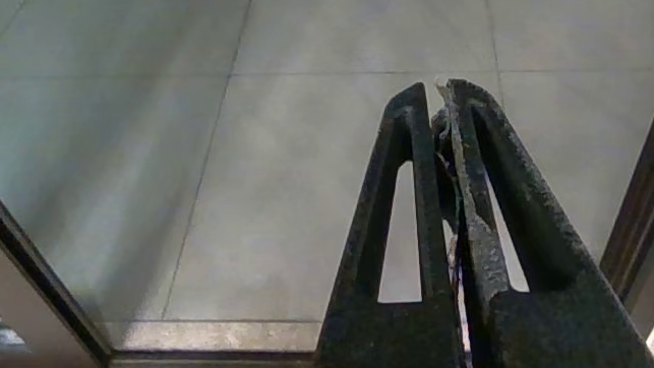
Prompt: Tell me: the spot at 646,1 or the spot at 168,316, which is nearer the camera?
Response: The spot at 168,316

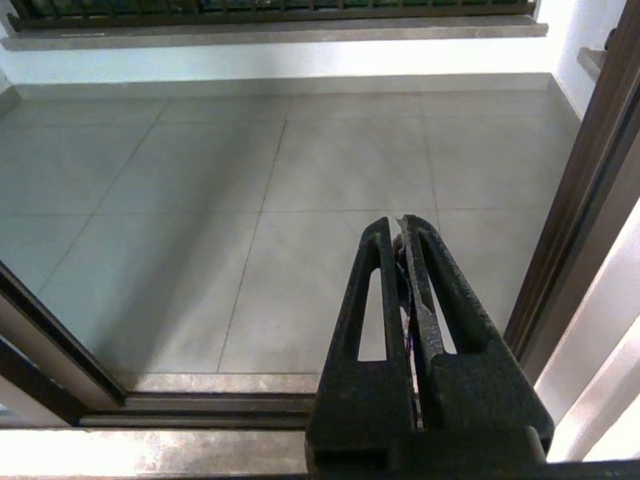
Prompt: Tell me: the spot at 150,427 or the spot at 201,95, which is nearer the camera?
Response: The spot at 150,427

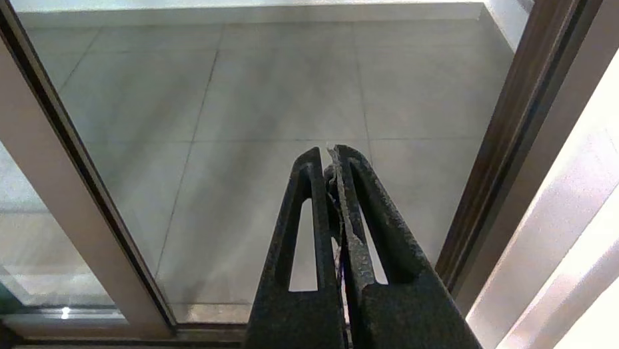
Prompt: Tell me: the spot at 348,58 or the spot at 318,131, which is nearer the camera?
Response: The spot at 318,131

